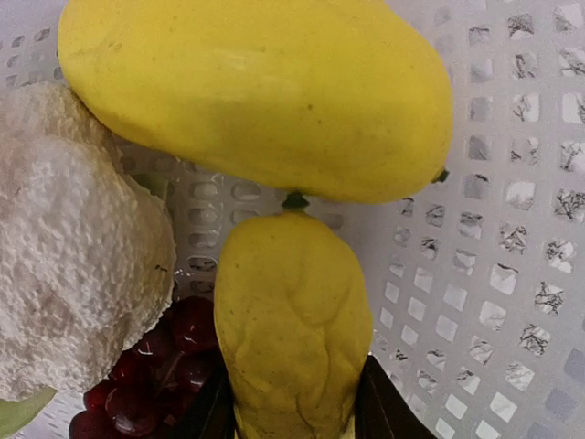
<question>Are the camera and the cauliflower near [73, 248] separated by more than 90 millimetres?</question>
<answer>No</answer>
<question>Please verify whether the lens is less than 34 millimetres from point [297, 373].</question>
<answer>No</answer>
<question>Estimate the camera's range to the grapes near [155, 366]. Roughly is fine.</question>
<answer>~106 millimetres</answer>
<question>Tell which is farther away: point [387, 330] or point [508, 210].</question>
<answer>Point [387, 330]</answer>
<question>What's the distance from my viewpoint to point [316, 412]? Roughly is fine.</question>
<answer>~70 millimetres</answer>
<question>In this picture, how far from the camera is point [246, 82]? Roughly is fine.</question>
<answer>~54 millimetres</answer>
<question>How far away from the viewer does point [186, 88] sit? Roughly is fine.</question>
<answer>~56 millimetres</answer>
